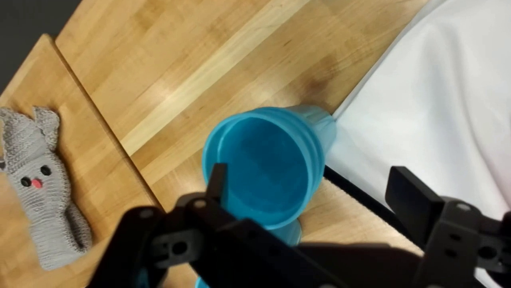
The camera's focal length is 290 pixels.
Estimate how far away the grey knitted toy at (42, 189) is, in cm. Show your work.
Actual size ≈ 26.2 cm
Endpoints: (21, 113), (63, 265)
Apparent size = √((63 - 21)² + (265 - 113)²) = 158 px
Distance from the camera = focal length · actual size / apparent size = 290 · 26.2 / 158 = 48.1 cm
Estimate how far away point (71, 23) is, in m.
0.400
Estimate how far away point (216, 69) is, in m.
0.334
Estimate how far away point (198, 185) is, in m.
0.382
